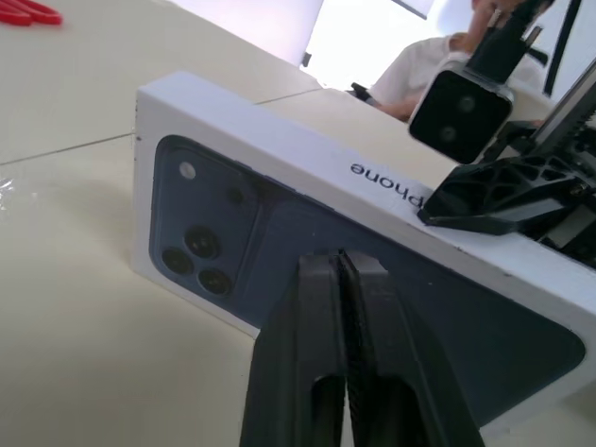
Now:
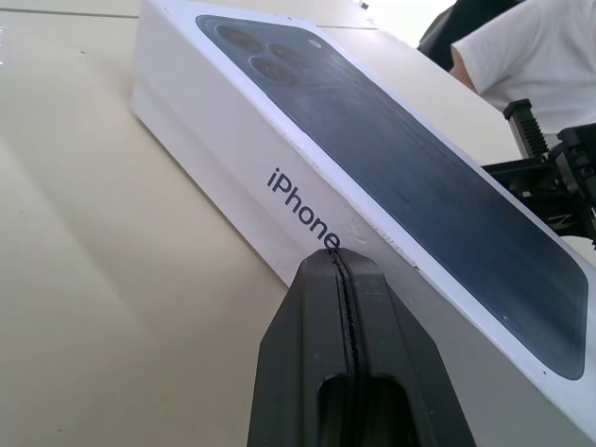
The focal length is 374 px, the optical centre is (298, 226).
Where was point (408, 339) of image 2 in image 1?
on the gripper
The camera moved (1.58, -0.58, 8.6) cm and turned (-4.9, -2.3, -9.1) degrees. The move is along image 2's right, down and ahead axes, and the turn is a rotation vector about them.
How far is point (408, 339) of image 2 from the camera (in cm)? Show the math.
Match in image 1: it moves with the camera, so can't triangulate
Depth ≈ 6.5 cm
